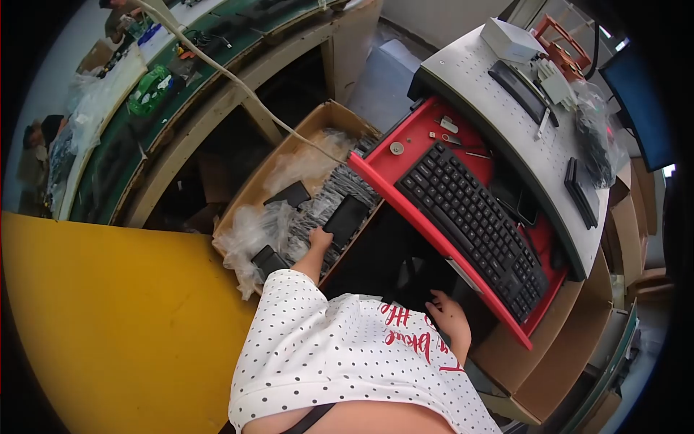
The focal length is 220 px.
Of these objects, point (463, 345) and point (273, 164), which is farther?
point (273, 164)

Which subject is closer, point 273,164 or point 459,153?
point 459,153

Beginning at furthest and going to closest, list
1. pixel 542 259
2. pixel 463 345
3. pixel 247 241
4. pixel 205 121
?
pixel 247 241
pixel 205 121
pixel 542 259
pixel 463 345

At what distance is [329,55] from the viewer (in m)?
0.610

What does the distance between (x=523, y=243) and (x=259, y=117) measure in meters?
0.825

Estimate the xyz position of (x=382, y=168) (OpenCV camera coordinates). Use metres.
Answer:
(0.075, -0.106, 0.397)

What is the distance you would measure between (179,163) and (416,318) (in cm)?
69.4

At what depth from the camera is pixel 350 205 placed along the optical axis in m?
0.722

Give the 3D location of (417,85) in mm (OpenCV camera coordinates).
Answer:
(152, -284, 362)

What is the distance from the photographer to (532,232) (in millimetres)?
370

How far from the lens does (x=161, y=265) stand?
20.63 inches

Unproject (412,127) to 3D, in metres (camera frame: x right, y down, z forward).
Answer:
(0.145, -0.201, 0.404)

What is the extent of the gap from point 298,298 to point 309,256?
21.2 cm

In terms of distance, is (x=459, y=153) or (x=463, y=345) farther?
(x=459, y=153)

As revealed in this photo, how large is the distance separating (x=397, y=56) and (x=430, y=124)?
3.817ft

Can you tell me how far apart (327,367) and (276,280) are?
6.71 inches

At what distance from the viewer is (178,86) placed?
0.342m

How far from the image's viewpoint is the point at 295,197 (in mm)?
777

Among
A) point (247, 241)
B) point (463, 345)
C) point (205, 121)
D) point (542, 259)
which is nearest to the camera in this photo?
point (463, 345)

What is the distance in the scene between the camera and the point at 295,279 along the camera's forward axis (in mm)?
307

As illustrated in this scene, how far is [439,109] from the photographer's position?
40.1cm

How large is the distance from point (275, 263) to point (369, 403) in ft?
1.980

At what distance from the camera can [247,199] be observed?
0.727m
